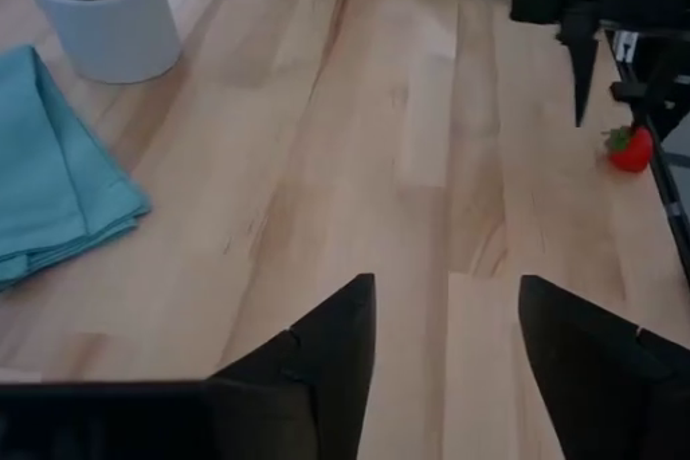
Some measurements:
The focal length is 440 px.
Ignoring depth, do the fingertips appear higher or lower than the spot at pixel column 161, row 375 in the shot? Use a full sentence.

In the shot, the fingertips appear higher than the spot at pixel column 161, row 375.

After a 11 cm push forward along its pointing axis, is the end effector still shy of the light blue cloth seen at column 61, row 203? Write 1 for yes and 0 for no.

1

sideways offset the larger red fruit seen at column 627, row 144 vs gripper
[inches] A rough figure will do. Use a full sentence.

Measured left/right from the fingertips, the larger red fruit seen at column 627, row 144 sits 8 in to the right.

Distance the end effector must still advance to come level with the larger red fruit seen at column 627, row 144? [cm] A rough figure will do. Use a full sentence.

To be level with the larger red fruit seen at column 627, row 144, the gripper must still advance 32 cm.

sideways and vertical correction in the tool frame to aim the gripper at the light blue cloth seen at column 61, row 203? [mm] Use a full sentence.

In the tool frame, pointing the fingers straight at the light blue cloth seen at column 61, row 203 calls for a shift of 254 mm to the left and 34 mm down.

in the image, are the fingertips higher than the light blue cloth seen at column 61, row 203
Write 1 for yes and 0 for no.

0.

